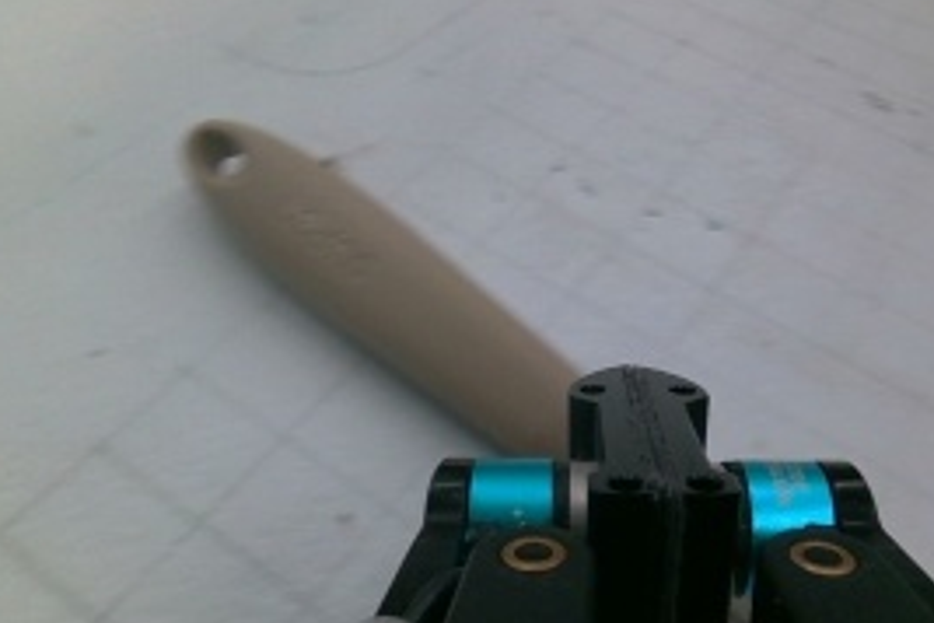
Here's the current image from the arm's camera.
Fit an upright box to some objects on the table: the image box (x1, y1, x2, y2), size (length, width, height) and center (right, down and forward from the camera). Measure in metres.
beige plastic handle utensil: [185, 119, 577, 455]; [0.110, 0.022, 0.021]; [-0.020, -0.008, 0.150] m

